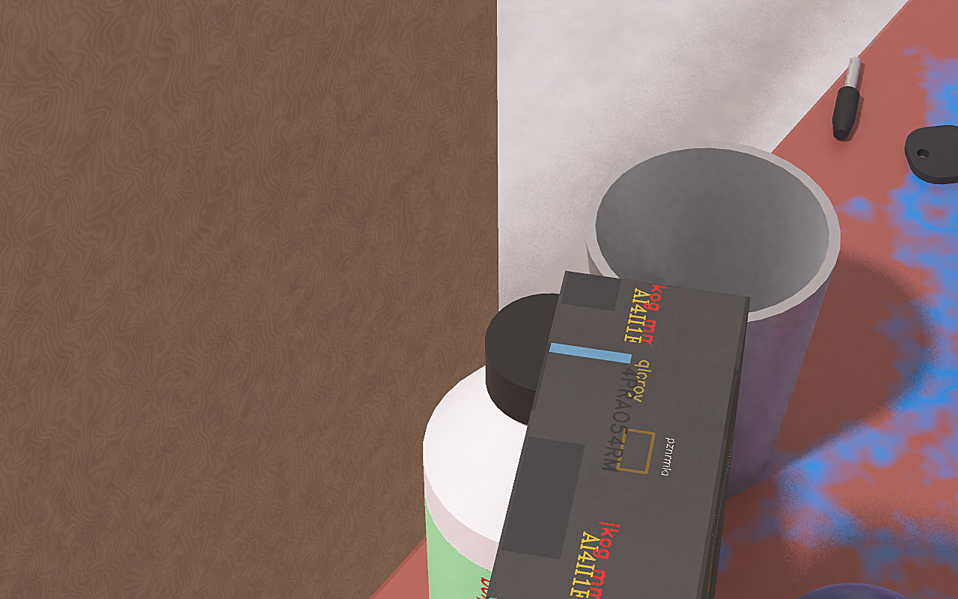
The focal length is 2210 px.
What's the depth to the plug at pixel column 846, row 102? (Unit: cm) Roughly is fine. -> 74 cm.
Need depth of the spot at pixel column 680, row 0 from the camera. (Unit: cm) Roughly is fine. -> 189 cm.
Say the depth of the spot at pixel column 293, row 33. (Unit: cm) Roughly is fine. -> 101 cm.
